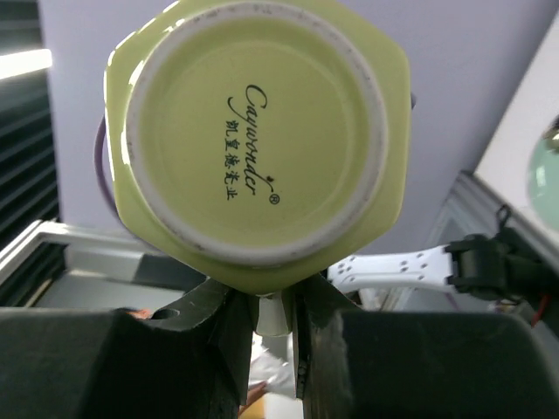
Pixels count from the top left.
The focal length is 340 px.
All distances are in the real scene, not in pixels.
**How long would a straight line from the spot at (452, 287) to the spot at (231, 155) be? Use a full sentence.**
The spot at (452, 287) and the spot at (231, 155) sit about 49.3 cm from each other.

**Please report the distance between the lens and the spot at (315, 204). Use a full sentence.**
Measured from the camera, the spot at (315, 204) is 8.2 cm away.

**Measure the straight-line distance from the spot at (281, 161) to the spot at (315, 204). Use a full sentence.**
The distance from the spot at (281, 161) to the spot at (315, 204) is 1.3 cm.

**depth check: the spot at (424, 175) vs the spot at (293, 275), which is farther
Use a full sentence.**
Ranking the spot at (424, 175) and the spot at (293, 275) by depth, the farther comes out as the spot at (424, 175).

